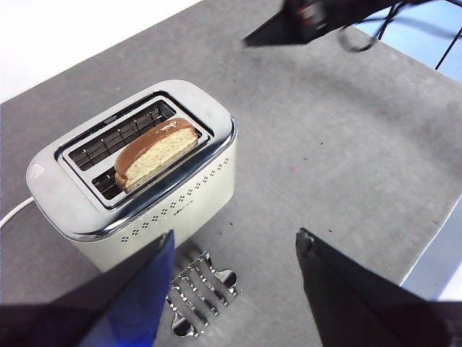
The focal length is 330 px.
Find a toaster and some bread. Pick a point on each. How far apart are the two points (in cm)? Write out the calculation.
Toaster: pixel (108, 222), depth ≈ 35.5 cm
Bread: pixel (169, 140), depth ≈ 36.8 cm
Difference in the image plane ≈ 10.9 cm
Depth difference = 36.8 − 35.5 = 1.3 cm
Distance = √(difference in the image plane² + depth difference²) = √(10.9² + 1.3²) = 11.0 cm
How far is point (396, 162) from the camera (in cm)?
63.2
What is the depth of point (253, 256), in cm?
52.3
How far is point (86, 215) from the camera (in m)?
0.36
